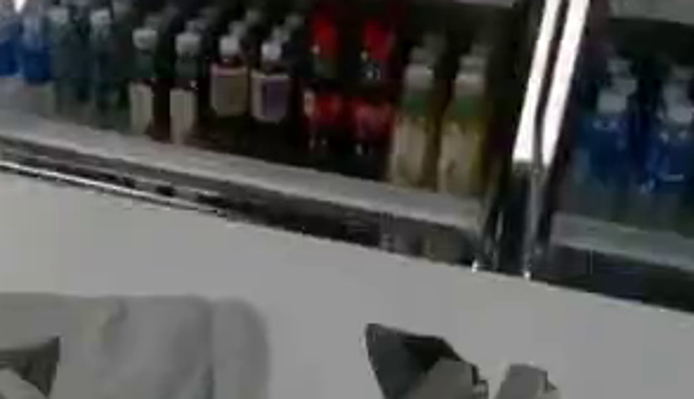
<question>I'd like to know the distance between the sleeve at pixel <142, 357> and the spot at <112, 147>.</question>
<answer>99.3 centimeters.</answer>
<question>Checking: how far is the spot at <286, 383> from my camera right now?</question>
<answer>31.9 centimeters.</answer>
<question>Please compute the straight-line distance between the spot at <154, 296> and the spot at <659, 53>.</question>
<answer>107.4 centimeters.</answer>
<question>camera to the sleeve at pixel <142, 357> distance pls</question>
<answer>32.0 centimeters.</answer>
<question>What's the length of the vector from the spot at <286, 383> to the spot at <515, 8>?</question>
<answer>87.7 centimeters.</answer>
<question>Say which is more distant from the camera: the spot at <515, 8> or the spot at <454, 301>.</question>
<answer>The spot at <515, 8>.</answer>
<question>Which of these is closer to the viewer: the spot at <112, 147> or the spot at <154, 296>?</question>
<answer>The spot at <154, 296>.</answer>
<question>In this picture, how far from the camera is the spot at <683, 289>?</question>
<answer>114.1 centimeters.</answer>
